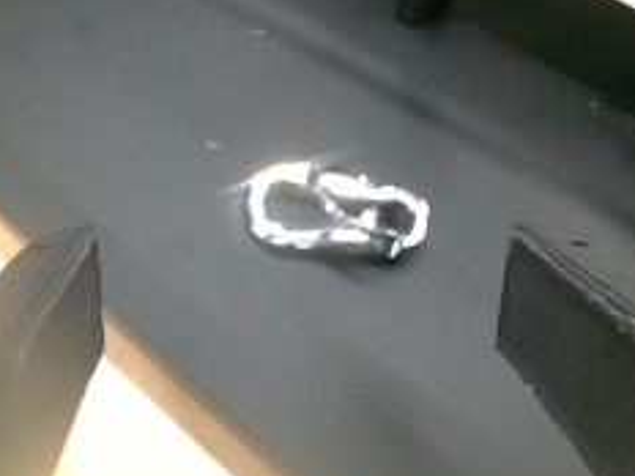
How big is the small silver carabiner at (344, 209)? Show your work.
Real size ≈ 5.0 cm
Endpoints: (247, 201), (427, 217)
Size in pixels = √((427 − 247)² + (217 − 201)²) = 181 px
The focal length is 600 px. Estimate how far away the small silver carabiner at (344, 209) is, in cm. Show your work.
Distance = focal length × real size / size in pixels = 600 × 5.0 / 181 = 16.6 cm
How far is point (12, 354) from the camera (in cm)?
6.5
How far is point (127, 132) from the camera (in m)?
0.18
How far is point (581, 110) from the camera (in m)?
0.18
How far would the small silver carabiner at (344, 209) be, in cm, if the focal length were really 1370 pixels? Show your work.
Distance = focal length × real size / size in pixels = 1370 × 5.0 / 181 = 37.8 cm
